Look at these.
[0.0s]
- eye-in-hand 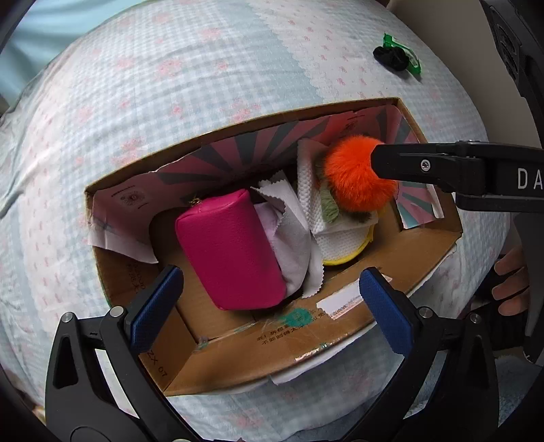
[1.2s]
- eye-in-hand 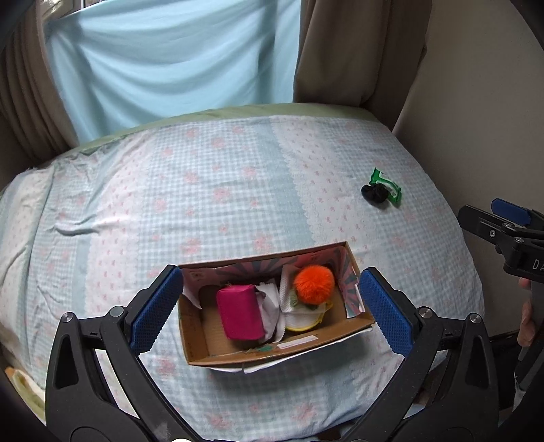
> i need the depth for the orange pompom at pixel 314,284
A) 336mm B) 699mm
A)
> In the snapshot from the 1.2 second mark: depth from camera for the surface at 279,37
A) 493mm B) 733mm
B)
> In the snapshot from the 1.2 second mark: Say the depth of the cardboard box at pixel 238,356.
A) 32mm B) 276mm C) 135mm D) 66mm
B)
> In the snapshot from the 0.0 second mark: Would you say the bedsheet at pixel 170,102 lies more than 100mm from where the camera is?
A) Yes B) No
A)
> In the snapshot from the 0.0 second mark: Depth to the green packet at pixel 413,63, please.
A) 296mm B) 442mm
A)
